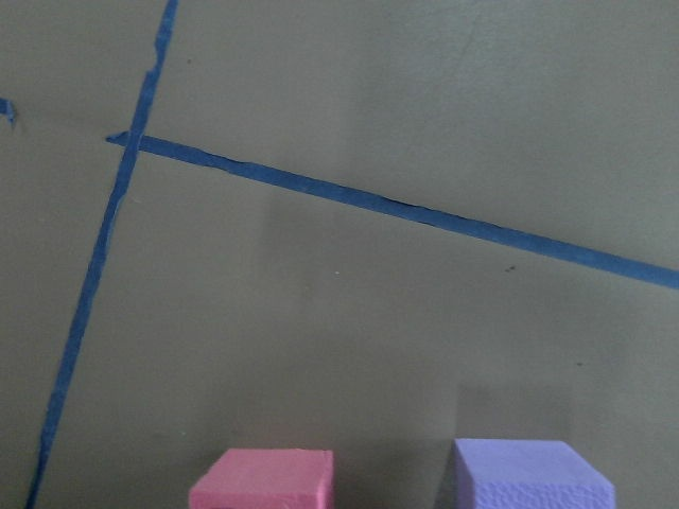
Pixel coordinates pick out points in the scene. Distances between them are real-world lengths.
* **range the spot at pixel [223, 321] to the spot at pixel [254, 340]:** 2.2 cm
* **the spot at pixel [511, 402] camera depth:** 28.0 cm
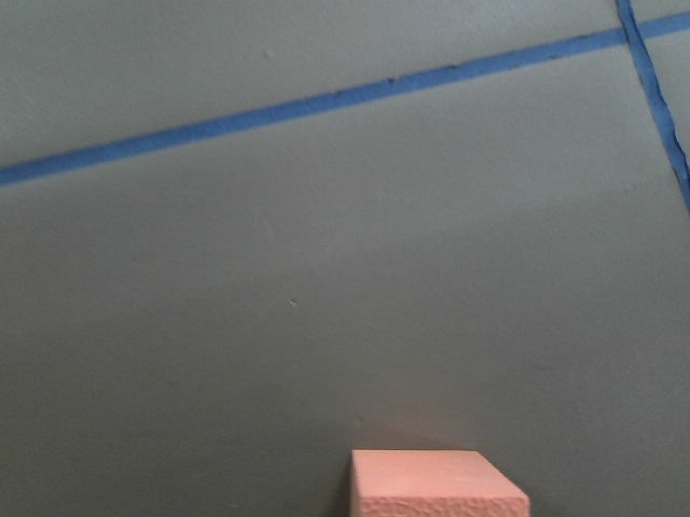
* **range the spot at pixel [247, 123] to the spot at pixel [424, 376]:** 15.5 cm
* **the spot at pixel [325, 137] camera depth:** 25.7 cm
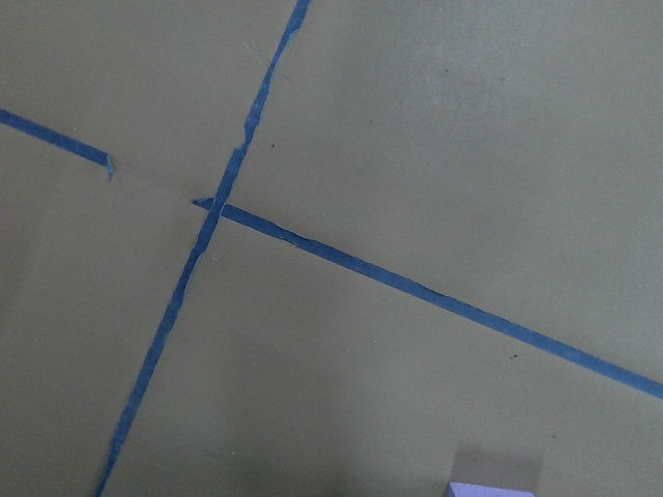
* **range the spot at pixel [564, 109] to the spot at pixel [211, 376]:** 32.3 cm
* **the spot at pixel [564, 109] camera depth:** 34.6 cm
